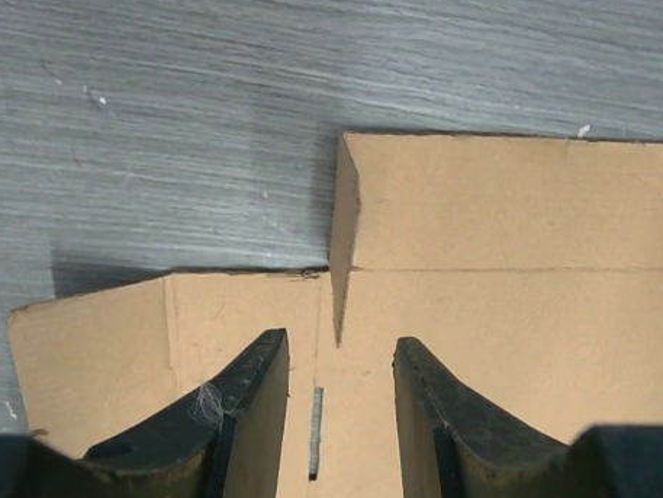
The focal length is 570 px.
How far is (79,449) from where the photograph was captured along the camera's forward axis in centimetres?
24.6

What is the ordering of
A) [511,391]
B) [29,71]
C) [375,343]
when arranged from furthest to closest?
1. [511,391]
2. [375,343]
3. [29,71]

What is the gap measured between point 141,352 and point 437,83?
0.534 ft

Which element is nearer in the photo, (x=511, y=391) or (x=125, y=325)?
(x=125, y=325)

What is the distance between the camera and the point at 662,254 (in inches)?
10.31

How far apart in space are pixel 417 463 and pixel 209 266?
14.9 centimetres

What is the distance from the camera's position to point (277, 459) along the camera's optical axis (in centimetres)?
13.5

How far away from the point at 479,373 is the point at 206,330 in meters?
0.133

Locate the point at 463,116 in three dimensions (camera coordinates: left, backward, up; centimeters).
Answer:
(-5.1, -22.1, 5.1)

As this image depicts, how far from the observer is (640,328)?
0.279 metres

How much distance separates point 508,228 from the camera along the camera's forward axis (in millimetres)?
244

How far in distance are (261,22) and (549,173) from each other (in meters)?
0.129

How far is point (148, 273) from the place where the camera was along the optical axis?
0.756 feet

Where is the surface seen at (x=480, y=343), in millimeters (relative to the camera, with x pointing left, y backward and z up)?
(-71, -269, -45)

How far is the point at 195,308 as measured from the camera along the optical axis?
240mm

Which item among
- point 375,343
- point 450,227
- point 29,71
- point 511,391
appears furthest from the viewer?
point 511,391

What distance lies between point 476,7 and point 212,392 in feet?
0.555

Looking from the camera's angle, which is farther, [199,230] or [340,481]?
[340,481]

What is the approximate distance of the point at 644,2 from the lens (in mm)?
212

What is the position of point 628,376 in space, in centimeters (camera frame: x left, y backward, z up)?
(-15.7, -29.3, -6.7)

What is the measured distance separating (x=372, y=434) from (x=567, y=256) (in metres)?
0.129

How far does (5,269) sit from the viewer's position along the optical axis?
8.71 inches

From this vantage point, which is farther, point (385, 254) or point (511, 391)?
point (511, 391)
